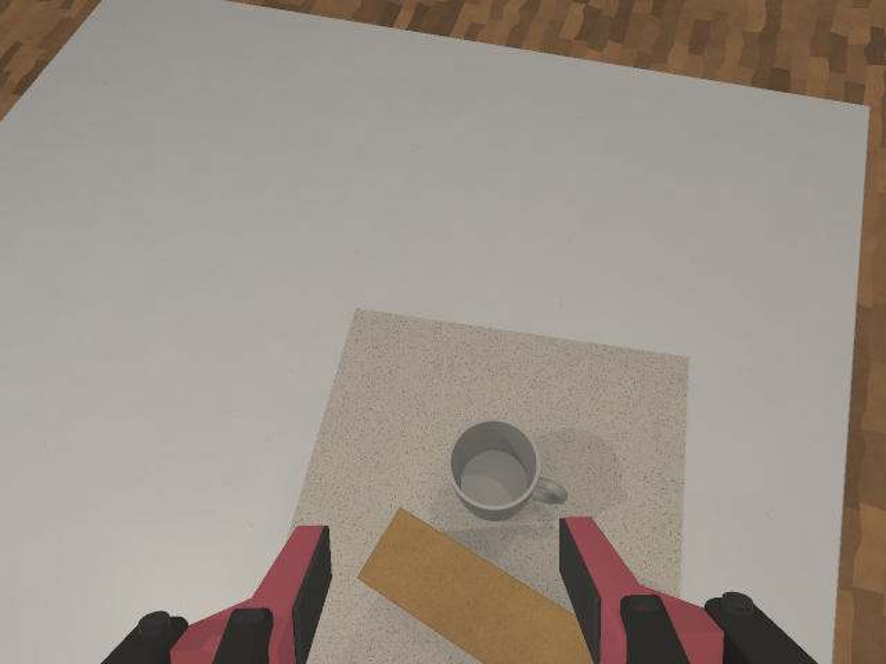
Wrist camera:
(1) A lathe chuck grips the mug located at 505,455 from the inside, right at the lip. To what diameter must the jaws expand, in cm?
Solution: roughly 7.5 cm
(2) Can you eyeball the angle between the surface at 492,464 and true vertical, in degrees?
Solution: roughly 90 deg
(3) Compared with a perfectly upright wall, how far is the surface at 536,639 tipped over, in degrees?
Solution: roughly 90 deg
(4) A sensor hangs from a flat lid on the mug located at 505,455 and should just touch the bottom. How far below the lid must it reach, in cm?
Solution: roughly 8.3 cm
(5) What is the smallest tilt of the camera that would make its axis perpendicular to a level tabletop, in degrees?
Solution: roughly 27 deg
